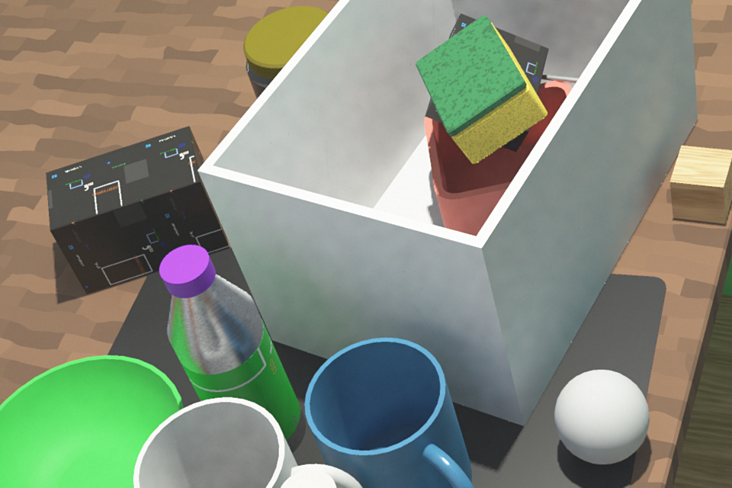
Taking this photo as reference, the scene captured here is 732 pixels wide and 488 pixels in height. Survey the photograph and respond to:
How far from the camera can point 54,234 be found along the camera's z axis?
3.165 feet

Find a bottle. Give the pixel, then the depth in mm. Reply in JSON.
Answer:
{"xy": [226, 341], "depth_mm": 779}

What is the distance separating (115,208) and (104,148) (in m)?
0.185

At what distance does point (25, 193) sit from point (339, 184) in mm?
315

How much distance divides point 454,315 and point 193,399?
22.7cm

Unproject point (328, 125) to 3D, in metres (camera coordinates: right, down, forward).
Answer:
(-0.026, -0.083, 0.920)

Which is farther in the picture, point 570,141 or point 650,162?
point 650,162

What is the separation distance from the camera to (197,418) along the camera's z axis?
2.553ft

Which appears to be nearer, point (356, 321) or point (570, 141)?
point (570, 141)

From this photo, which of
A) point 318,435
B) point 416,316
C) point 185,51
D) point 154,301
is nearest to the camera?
point 318,435

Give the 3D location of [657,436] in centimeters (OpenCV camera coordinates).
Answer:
(18.0, 11.9, 81.5)

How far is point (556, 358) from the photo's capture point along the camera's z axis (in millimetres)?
860

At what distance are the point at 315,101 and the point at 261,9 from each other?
0.349 metres

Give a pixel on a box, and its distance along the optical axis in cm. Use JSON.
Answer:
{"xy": [132, 209], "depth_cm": 96.5}

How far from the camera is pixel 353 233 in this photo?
2.552 ft

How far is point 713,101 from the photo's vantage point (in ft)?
3.293

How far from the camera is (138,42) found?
4.033 ft

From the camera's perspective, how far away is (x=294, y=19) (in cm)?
100.4

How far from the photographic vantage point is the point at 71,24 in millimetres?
1275
